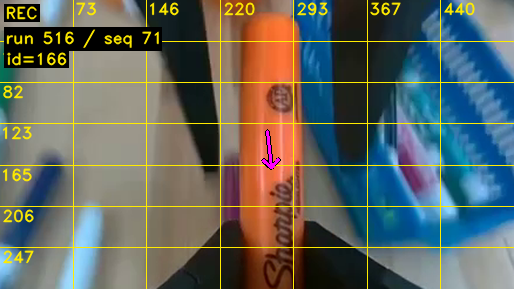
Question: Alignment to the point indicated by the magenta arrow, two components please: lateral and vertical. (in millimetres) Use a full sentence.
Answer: The gripper is lined up with the point indicated by the magenta arrow once it moves 2 mm left and 22 mm up.

